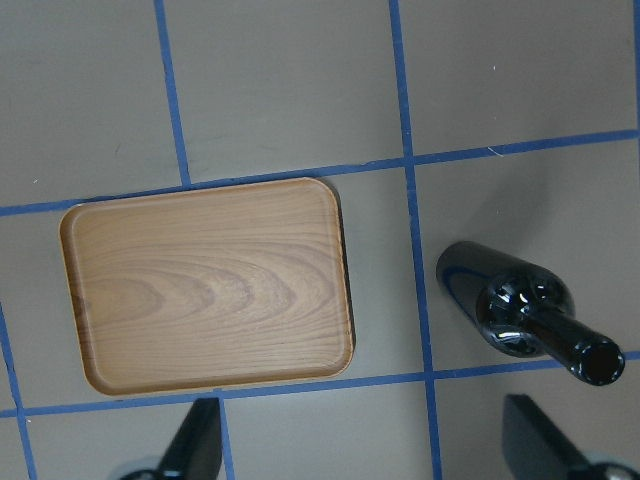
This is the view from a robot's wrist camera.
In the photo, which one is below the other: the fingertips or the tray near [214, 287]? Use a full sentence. In the photo, the fingertips are below the tray near [214, 287].
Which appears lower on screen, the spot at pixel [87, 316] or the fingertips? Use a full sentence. In the photo, the fingertips appear lower than the spot at pixel [87, 316].
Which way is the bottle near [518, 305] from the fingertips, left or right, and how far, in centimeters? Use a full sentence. To be in line with the bottle near [518, 305], the fingertips should slide 12.5 cm to the right.
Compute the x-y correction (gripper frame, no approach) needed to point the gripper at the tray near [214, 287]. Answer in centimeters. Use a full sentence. The in-plane displacement from the gripper axis to the tray near [214, 287] amounts to 13.7 cm to the left and 3.5 cm down.
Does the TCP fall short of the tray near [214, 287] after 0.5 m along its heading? No
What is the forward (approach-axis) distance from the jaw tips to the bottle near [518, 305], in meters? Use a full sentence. Along the gripper's pointing direction, the bottle near [518, 305] lies ahead of the fingertips by 0.169 m.
